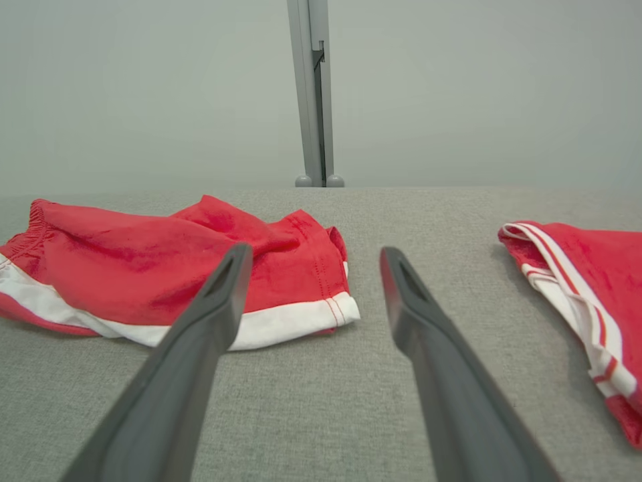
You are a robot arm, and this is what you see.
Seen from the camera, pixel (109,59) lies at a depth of 25.2 inches.
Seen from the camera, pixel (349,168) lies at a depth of 28.2 inches.
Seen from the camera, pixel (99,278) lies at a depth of 8.9 inches.
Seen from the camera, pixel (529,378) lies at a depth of 7.7 inches.
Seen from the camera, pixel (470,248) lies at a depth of 11.8 inches.
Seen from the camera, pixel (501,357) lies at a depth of 8.2 inches.
